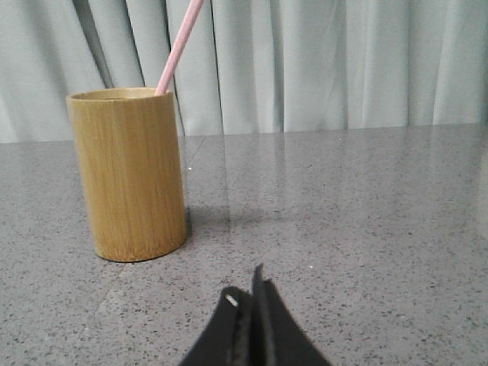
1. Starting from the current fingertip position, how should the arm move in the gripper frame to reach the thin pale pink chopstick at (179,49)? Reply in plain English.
The end effector reaches the thin pale pink chopstick at (179,49) with its fingertips after moving 5.1cm to the left, 6.3cm up and 24.0cm forward.
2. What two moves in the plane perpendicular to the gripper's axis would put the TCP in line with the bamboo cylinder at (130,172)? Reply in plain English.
To center the bamboo cylinder at (130,172) on the tool axis, the gripper moves 8.9cm to the left and 2.4cm down.
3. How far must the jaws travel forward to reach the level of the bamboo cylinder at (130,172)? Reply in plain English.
The approach-axis offset between the TCP and the bamboo cylinder at (130,172) is 21.3cm.
